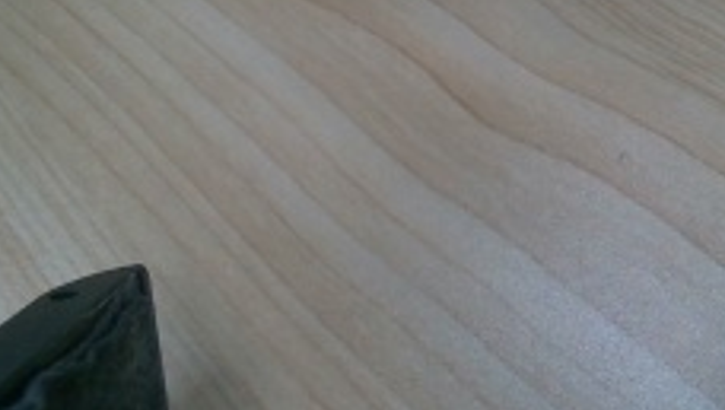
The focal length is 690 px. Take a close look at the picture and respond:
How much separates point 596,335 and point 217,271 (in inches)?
2.24

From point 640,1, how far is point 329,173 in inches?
2.71

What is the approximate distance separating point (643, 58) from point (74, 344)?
103mm

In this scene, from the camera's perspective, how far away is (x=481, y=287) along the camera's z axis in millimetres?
102

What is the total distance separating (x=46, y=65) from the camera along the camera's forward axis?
0.130 metres

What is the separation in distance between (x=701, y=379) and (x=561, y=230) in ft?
0.098

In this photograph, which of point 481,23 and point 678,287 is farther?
point 481,23

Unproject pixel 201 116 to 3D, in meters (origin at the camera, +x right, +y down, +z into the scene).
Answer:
(-0.027, -0.015, 0.122)

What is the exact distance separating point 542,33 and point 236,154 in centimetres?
5.9

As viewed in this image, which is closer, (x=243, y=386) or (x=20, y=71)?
(x=243, y=386)

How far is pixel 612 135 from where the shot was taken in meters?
0.114

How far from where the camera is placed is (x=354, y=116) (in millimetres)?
119

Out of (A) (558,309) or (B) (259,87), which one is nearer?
(A) (558,309)

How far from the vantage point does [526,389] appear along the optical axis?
9.4 cm

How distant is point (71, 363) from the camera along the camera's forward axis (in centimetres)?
6.6

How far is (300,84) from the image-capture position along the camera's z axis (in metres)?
0.124

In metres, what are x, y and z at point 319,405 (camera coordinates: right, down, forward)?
(-0.006, 0.028, 0.095)

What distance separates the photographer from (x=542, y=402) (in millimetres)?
93

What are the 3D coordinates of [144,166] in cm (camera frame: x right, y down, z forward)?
(-3.5, -0.6, 11.7)

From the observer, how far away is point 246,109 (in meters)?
0.121
